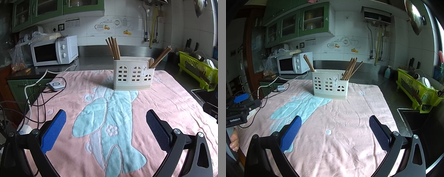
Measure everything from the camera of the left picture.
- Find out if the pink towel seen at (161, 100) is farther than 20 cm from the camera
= yes
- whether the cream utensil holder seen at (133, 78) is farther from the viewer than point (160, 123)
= yes
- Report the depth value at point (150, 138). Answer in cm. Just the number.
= 24.4
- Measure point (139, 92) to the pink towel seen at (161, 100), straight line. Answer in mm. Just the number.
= 111
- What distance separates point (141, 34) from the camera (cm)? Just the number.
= 102.6
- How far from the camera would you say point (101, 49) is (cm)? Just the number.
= 110.0
